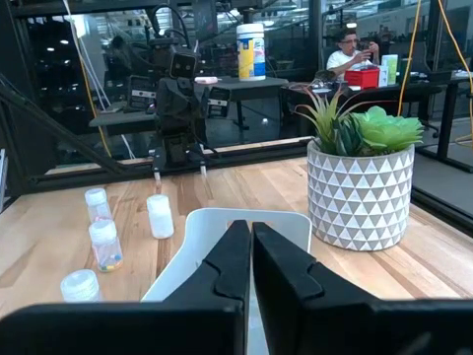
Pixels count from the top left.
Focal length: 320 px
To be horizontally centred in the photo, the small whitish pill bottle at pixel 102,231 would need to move right.
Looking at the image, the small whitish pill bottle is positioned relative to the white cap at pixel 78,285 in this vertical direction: up.
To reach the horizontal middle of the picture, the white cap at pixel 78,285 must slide right.
